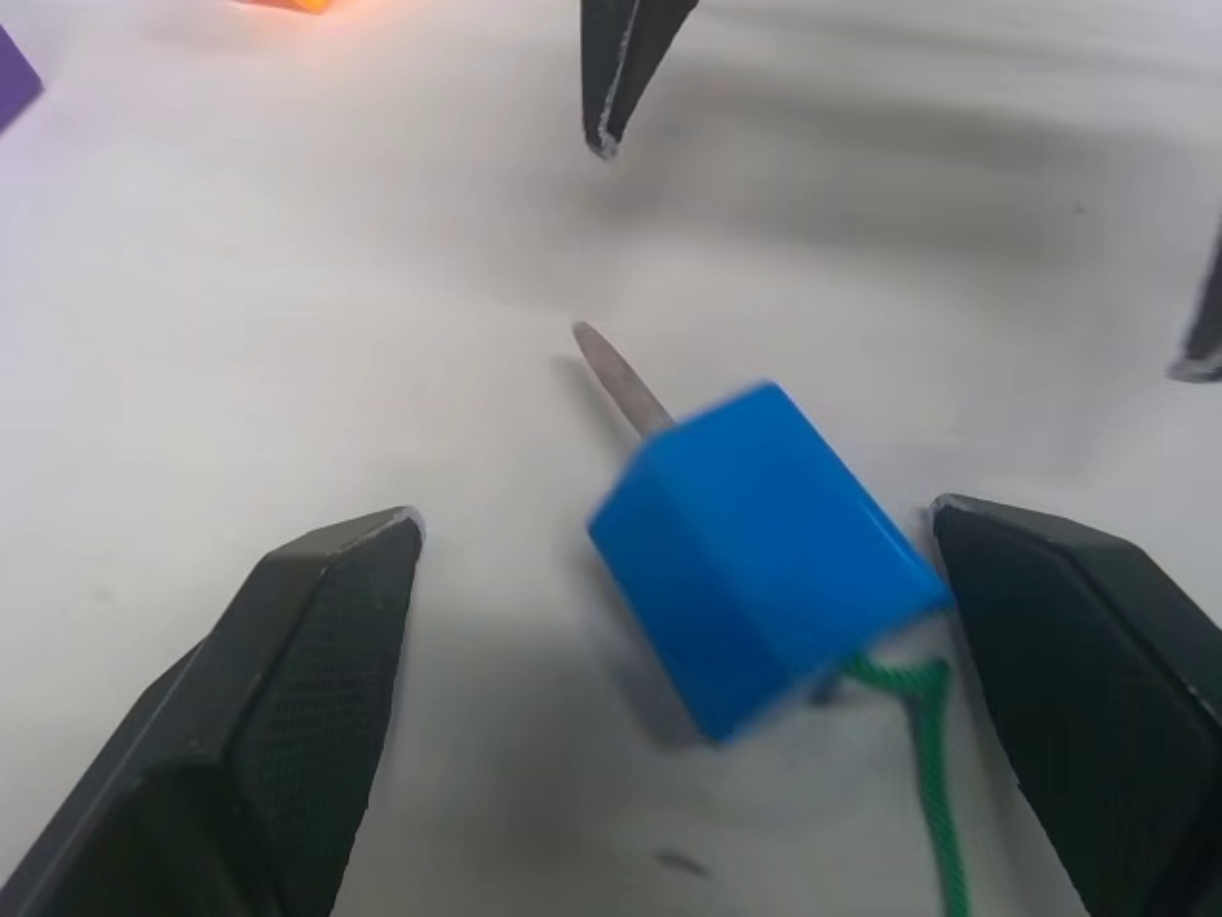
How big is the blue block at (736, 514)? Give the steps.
True size ≈ 3.2 cm
Endpoints: (681, 424), (829, 668)
Apparent size = √((829 − 681)² + (668 − 424)²) = 285 px
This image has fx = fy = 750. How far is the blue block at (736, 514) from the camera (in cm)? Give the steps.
Depth = focal length × true size / apparent size = 750 × 3.2 / 285 = 8.4 cm
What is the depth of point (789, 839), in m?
0.09
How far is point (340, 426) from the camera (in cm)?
11.4
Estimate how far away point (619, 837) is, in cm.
8.6
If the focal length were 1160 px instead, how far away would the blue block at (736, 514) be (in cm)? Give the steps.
Depth = focal length × true size / apparent size = 1160 × 3.2 / 285 = 13.0 cm
